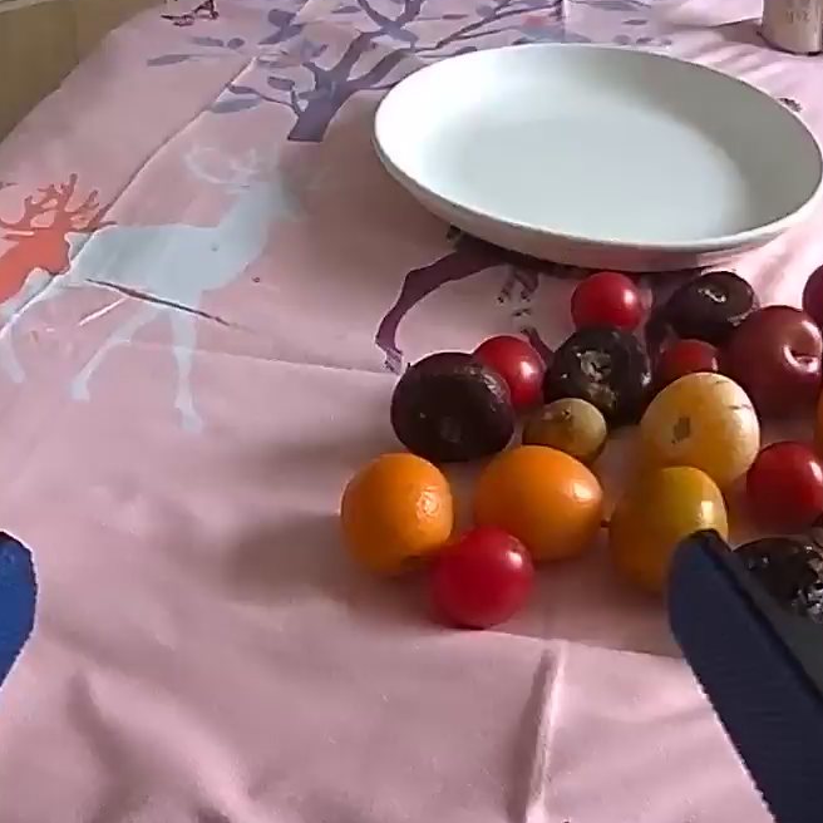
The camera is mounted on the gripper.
**How far is the white plate at [565, 153] located from the small red tomato at [482, 577]?
[A] 30.2 centimetres [B] 14.3 centimetres**
[A]

**Does the small red tomato at [482, 577] fit in 4.8 centimetres of space side to side?
[A] No [B] Yes**
[B]

